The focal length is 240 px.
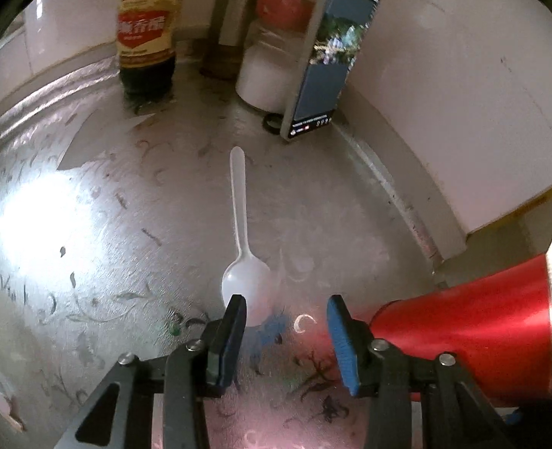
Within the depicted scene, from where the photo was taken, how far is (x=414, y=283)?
20.0 centimetres

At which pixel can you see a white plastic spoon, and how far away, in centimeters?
(248,280), 15.3 centimeters

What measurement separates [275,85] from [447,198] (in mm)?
202

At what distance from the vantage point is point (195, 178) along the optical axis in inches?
6.90

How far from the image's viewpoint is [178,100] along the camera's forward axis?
20.6 centimetres

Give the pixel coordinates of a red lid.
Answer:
(284,10)

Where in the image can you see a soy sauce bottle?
(146,43)

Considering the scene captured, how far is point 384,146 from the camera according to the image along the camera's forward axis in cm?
22.6

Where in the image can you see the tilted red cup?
(458, 330)

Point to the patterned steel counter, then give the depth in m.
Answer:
(95, 246), 0.128 m

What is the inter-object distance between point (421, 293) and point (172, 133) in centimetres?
28.3

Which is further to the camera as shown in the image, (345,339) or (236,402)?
(236,402)

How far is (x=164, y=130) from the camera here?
18.5 centimetres

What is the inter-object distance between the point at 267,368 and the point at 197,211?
11.9cm

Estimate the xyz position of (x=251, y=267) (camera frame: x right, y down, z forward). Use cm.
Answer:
(-1.6, 2.9, 15.9)

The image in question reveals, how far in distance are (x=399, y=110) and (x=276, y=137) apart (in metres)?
0.131

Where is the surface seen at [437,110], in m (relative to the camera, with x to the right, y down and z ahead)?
(0.149, -0.110, 0.164)

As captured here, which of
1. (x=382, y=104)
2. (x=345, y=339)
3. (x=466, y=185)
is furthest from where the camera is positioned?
(x=382, y=104)

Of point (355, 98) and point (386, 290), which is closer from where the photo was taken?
point (386, 290)

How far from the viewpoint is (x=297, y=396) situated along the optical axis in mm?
128

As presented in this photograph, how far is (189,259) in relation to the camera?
0.148 meters

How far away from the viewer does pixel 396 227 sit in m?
0.221

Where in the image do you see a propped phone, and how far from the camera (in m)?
(324, 66), 0.163 m
